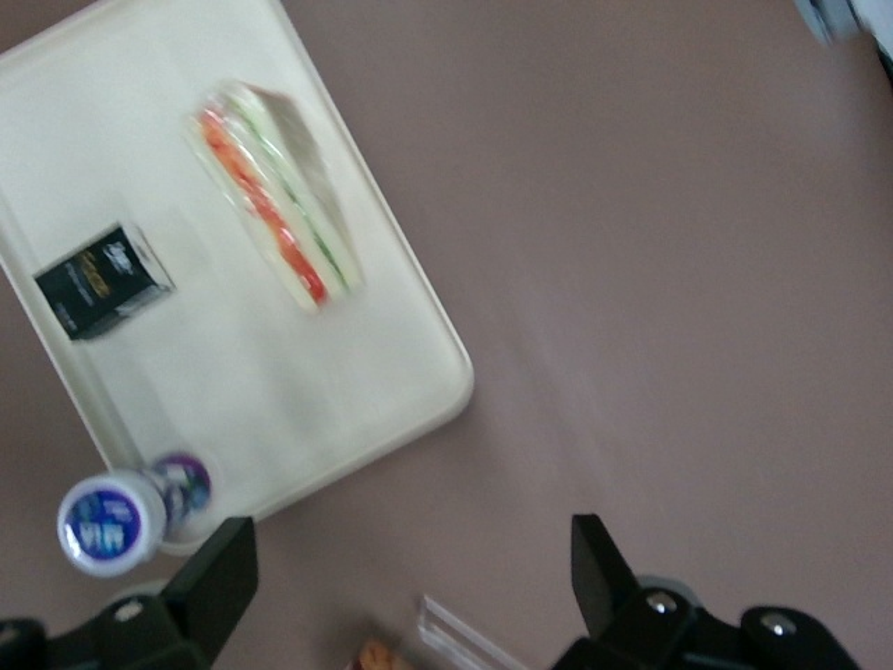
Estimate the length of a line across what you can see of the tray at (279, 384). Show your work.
True span ≈ 26.9 cm
Edge pixels: (39, 336), (363, 163)
Span in the image = √((363 − 39)² + (336 − 163)²) = 367 px
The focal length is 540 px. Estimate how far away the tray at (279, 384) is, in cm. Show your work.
Distance = focal length × true span ÷ span in the image = 540 × 26.9 ÷ 367 = 39.6 cm
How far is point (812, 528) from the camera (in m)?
0.387
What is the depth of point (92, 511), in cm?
30.6
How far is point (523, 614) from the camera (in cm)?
38.9
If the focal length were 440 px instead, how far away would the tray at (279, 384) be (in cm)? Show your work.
Distance = focal length × true span ÷ span in the image = 440 × 26.9 ÷ 367 = 32.3 cm
